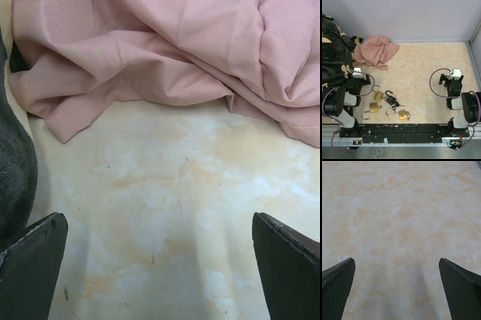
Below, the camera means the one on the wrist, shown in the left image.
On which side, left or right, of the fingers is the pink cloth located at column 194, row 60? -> Right.
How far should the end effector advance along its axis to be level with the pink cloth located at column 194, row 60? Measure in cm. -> 12.4 centimetres.
